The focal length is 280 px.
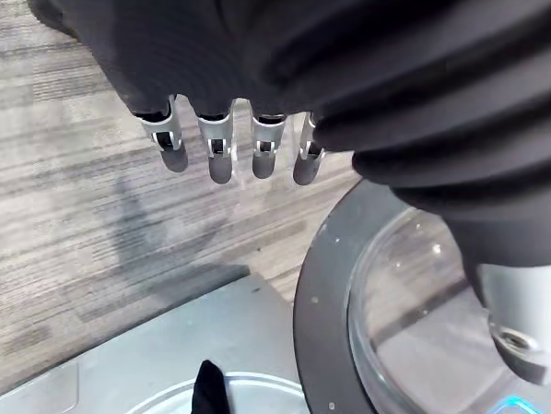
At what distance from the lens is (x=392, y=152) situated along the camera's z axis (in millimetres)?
65

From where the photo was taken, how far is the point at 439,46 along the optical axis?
42mm

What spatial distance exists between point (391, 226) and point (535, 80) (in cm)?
28.7

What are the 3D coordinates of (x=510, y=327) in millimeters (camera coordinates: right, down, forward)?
(87, 45, 101)

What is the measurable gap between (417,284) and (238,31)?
278mm

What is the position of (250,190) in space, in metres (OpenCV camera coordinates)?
(-0.056, -0.035, 0.606)

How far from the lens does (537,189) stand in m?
0.06

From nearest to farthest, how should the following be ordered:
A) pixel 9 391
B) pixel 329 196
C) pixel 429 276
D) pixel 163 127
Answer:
pixel 163 127 < pixel 429 276 < pixel 9 391 < pixel 329 196

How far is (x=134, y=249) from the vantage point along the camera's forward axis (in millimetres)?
519

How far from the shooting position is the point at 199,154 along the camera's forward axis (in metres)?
0.53

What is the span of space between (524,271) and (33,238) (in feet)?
1.89

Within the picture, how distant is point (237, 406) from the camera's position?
39.2cm

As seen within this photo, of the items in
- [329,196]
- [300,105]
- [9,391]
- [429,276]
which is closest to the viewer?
[300,105]

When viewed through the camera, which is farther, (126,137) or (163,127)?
(126,137)

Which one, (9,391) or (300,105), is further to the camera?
(9,391)

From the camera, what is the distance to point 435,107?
5.0 centimetres

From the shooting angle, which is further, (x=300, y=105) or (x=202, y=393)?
(x=202, y=393)

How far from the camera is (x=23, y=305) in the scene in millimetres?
454

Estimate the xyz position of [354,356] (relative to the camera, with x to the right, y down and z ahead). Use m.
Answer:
(0.092, 0.174, 0.320)

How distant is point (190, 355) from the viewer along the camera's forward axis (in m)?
0.46

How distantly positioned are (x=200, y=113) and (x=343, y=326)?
1.039 ft

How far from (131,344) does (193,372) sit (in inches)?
5.89

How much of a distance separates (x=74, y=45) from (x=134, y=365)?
0.50 m
